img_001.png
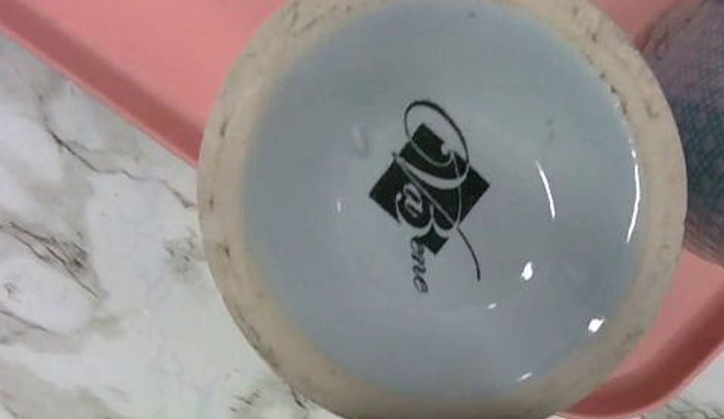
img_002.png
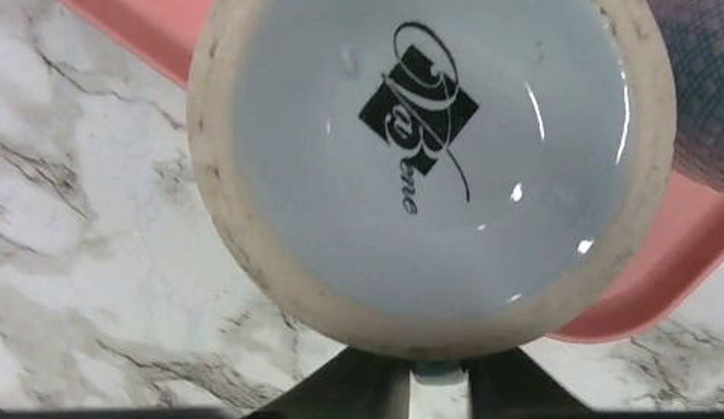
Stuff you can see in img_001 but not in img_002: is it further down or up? Up
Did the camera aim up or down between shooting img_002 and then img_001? Up
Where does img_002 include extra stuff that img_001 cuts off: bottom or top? Bottom
